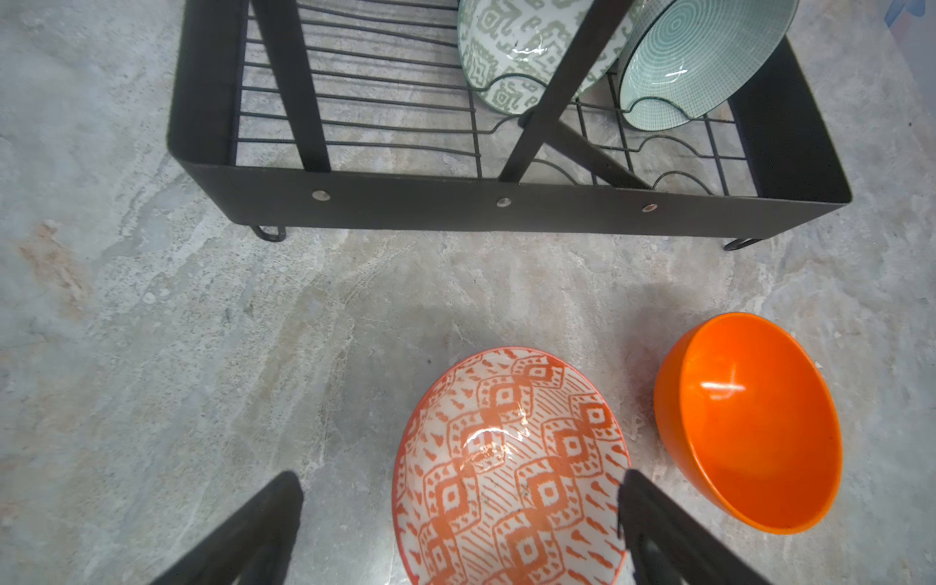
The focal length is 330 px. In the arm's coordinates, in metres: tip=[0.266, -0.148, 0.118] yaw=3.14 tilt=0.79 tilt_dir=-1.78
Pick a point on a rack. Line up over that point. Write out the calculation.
Rack: at (381, 102)
Going straight down, the gripper lands at: (424, 452)
Error right in the image ~ -0.035 m
Error up in the image ~ 0.228 m
Image right, in the arm's axes = (cos(yaw), sin(yaw)) = (cos(3.14), sin(3.14)) = (-1.000, 0.002)
Image up, in the arm's axes = (-sin(yaw), cos(yaw)) = (-0.002, -1.000)
Move = error right * image right + error up * image up = -0.035 * (-1.000, 0.002) + 0.228 * (-0.002, -1.000) = (0.035, -0.228) m
Target = tip + move = (0.266, -0.148) + (0.035, -0.228) = (0.301, -0.376) m
Length of the move = sqrt(0.035**2 + (-0.228)**2) = 0.231 m
Lined up to begin with (within 0.02 m)? 0.231 >= 0.02, so no
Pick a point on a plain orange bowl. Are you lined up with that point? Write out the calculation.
Plain orange bowl: at (742, 399)
Going straight down, the gripper lands at: (424, 452)
Error right in the image ~ 0.213 m
Error up in the image ~ 0.024 m
Image right, in the arm's axes = (cos(yaw), sin(yaw)) = (cos(3.14), sin(3.14)) = (-1.000, 0.002)
Image up, in the arm's axes = (-sin(yaw), cos(yaw)) = (-0.002, -1.000)
Move = error right * image right + error up * image up = 0.213 * (-1.000, 0.002) + 0.024 * (-0.002, -1.000) = (-0.213, -0.024) m
Target = tip + move = (0.266, -0.148) + (-0.213, -0.024) = (0.053, -0.172) m
Length of the move = sqrt((-0.213)**2 + (-0.024)**2) = 0.214 m
Lined up (within 0.02 m)? 0.214 >= 0.02, so no
